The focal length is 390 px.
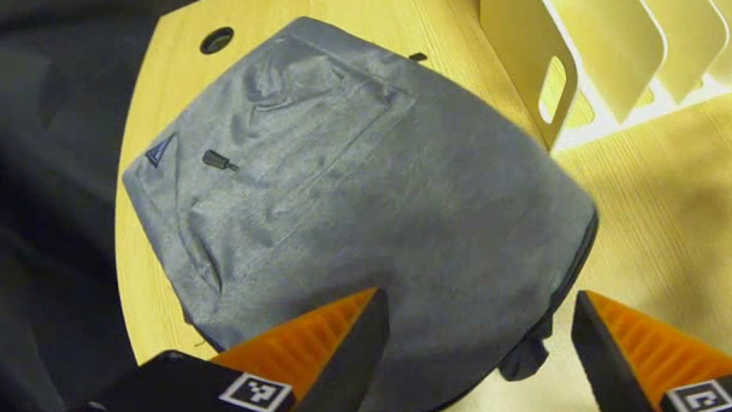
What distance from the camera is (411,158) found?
32.4cm

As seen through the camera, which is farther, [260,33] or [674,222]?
[260,33]

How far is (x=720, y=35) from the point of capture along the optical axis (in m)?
0.20

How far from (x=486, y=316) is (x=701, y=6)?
367 mm

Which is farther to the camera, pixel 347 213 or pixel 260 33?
pixel 260 33

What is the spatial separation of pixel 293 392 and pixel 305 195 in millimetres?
251

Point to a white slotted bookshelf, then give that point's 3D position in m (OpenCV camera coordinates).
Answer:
[638, 10], at (0.206, -0.172, 0.206)

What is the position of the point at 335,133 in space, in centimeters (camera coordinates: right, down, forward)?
(-3.0, -7.4, 34.6)

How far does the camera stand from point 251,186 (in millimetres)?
340

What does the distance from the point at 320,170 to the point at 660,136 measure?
0.33 meters

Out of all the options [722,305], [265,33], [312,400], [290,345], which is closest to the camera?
[312,400]

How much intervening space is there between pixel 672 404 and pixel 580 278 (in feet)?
0.79

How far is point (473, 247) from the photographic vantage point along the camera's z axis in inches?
11.21

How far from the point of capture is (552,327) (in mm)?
272

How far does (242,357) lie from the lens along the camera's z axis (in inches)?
4.33

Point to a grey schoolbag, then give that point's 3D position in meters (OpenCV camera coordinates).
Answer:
(349, 202), at (-0.014, -0.002, 0.324)

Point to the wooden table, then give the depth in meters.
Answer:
(709,225), 0.255 meters

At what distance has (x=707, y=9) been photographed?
0.20 meters

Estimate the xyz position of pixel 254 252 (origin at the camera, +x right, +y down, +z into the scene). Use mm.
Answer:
(-97, 47, 323)

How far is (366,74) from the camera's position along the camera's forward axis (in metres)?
0.36
